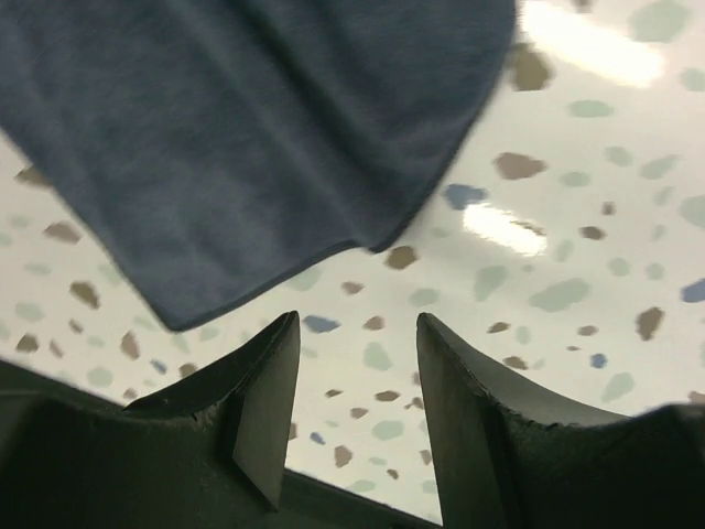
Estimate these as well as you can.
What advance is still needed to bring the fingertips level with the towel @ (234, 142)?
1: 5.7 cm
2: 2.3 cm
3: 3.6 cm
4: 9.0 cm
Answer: 4
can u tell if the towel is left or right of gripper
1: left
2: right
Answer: 1
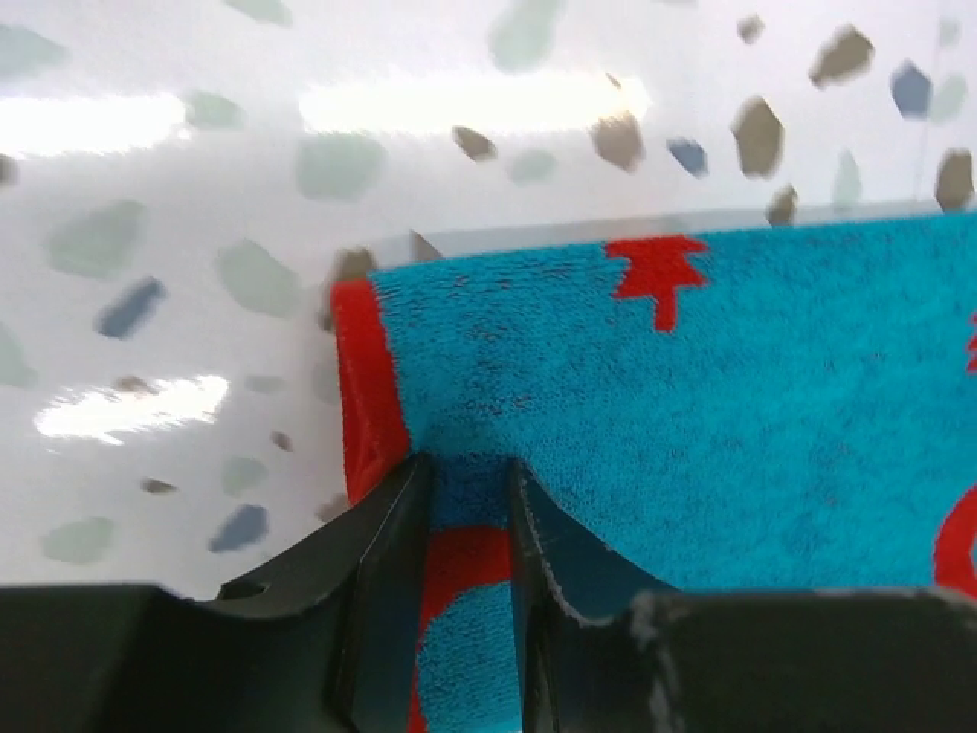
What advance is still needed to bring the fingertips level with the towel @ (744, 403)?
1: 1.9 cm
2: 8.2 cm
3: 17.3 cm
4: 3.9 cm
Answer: 1
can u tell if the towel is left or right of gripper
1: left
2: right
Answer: 2
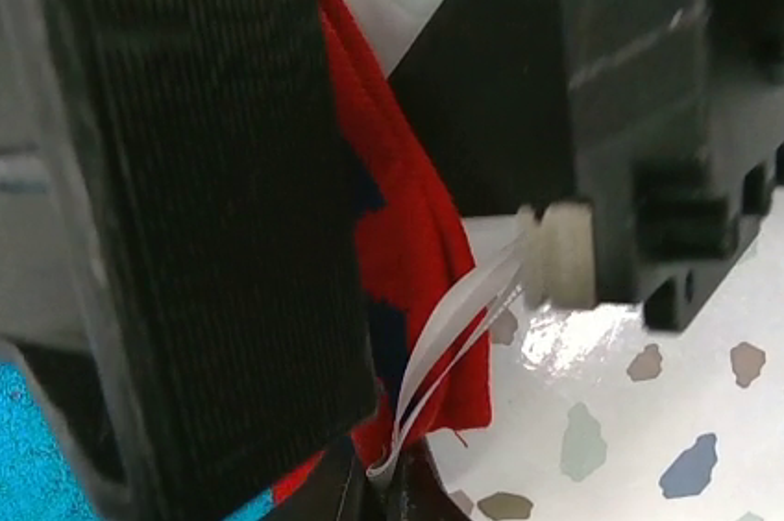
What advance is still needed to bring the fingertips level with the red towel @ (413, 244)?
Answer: 2.5 cm
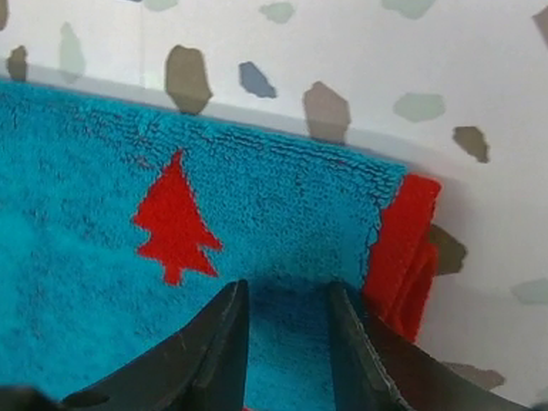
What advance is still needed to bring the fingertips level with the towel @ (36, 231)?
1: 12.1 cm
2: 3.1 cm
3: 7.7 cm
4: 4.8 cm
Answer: 2
